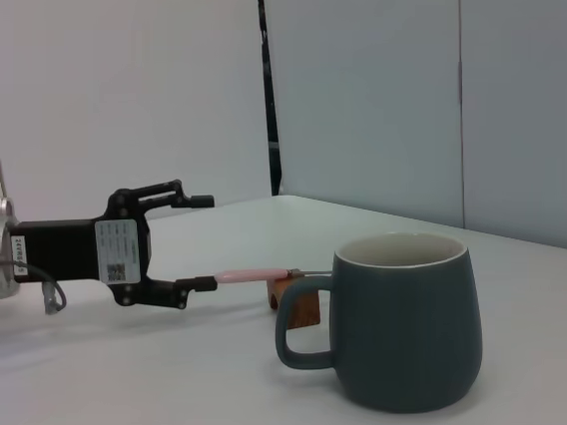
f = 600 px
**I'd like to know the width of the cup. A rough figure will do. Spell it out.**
Twelve centimetres

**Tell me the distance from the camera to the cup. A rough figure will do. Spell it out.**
Thirty-four centimetres

